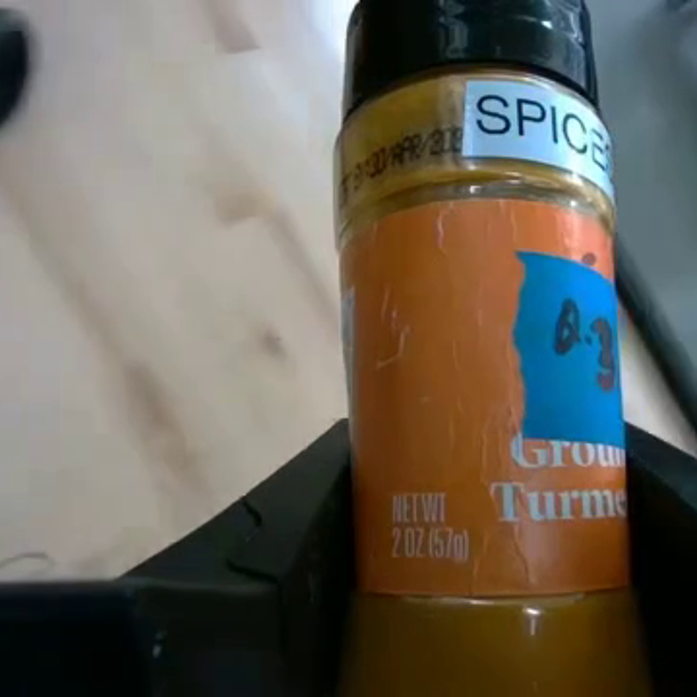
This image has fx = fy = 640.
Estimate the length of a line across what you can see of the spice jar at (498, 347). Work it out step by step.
Physical size ~ 3.6 cm
Edge pixels: (344, 349), (617, 347)
Apparent size = sqrt((617 - 344)**2 + (349 - 347)**2) = 273 px
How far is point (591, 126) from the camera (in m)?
0.090
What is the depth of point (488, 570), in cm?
6.9
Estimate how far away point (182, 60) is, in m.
0.351
